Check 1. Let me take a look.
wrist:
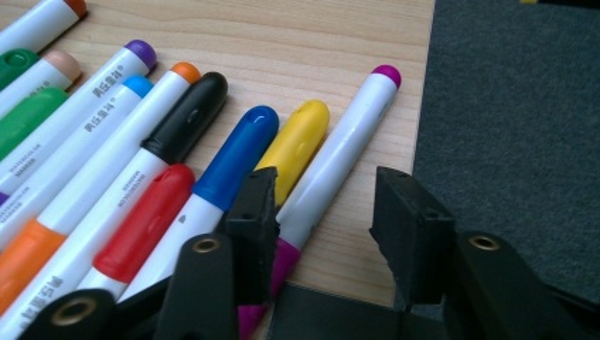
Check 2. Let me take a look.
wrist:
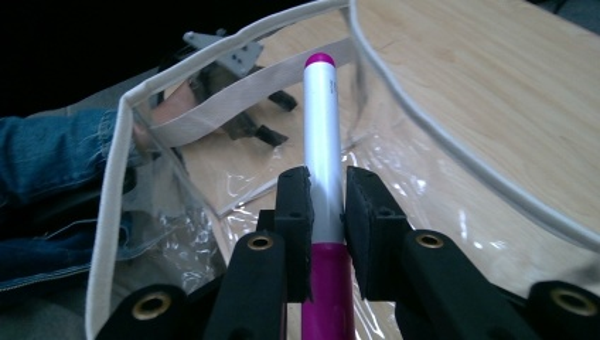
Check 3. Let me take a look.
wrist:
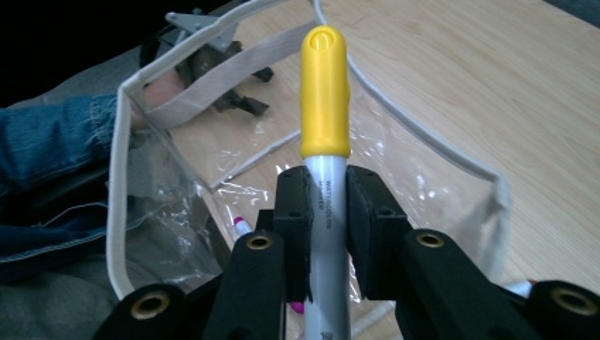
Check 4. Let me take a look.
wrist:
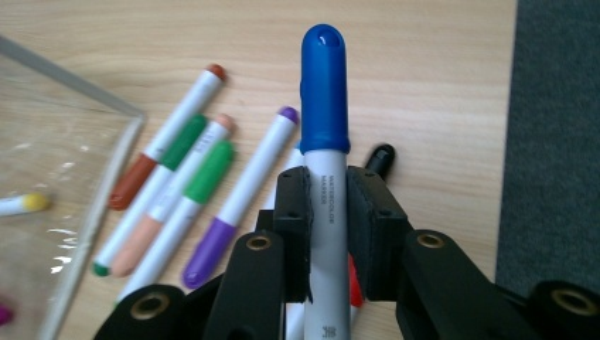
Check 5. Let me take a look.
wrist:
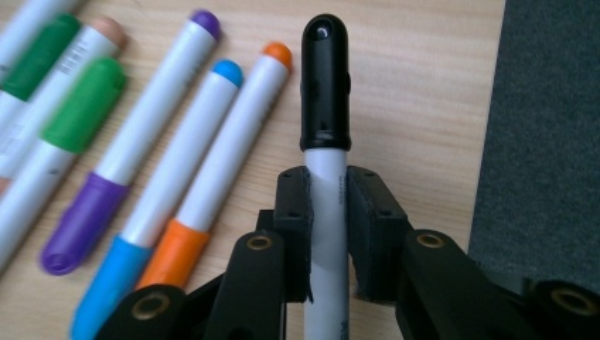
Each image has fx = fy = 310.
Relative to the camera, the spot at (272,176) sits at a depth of 14.1 centimeters.
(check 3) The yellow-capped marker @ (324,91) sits 11.5 centimeters from the camera.
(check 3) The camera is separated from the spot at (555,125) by 38.2 centimeters.
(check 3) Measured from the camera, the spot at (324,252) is 9.6 centimeters away.
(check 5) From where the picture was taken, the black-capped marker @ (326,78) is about 9.2 centimeters away.
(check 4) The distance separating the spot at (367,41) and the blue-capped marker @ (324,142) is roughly 15.4 centimeters.
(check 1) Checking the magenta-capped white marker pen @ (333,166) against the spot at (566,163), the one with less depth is the magenta-capped white marker pen @ (333,166).
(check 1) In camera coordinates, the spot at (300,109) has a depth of 13.3 centimeters.
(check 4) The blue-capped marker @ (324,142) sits 10.5 centimeters from the camera.
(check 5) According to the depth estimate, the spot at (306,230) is 7.5 centimeters from the camera.
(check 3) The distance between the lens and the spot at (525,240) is 32.8 centimeters.
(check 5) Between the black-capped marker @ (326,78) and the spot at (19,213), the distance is 14.9 centimeters.
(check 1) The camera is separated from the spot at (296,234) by 11.4 centimeters.
